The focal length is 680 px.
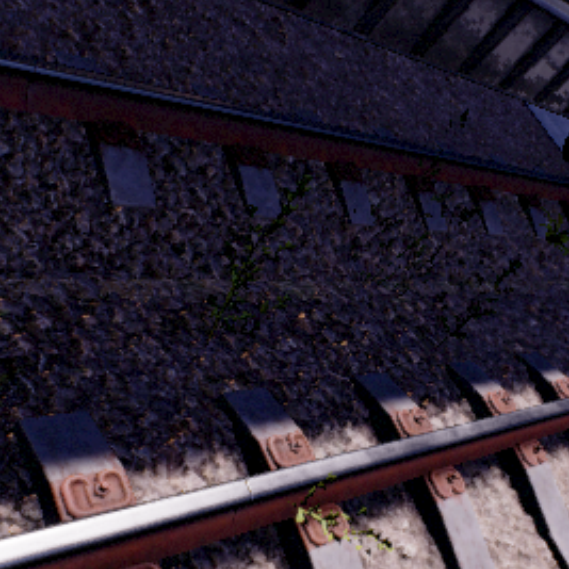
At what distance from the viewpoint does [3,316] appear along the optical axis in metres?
2.52

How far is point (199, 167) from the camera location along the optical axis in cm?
361

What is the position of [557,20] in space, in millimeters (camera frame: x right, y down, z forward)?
(1583, -1492, 3981)

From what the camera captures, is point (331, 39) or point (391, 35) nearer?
point (391, 35)

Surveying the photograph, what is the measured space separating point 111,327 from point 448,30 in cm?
251

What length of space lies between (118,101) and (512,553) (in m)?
2.79

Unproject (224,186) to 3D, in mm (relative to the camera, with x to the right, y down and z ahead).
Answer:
(-288, -482, 3648)

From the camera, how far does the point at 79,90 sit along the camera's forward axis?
319 cm

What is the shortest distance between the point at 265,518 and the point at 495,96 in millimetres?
6215

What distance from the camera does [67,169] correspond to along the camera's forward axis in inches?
122

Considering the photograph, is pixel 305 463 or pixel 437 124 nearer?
pixel 305 463

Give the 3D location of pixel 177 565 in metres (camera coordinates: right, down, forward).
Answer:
(-0.34, 0.92, 2.15)

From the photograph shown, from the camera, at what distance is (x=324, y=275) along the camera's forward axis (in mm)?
3766

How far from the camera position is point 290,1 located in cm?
330

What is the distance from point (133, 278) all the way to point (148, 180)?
53 cm

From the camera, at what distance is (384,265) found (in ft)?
13.6

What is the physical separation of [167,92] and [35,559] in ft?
7.68

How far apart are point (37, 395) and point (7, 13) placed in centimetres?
206

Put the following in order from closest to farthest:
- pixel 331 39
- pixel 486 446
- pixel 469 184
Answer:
pixel 486 446, pixel 469 184, pixel 331 39

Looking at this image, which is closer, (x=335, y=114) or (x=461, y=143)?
(x=335, y=114)

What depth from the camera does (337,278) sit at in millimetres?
3823

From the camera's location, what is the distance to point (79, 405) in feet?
7.81

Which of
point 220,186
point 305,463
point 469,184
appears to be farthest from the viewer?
point 469,184
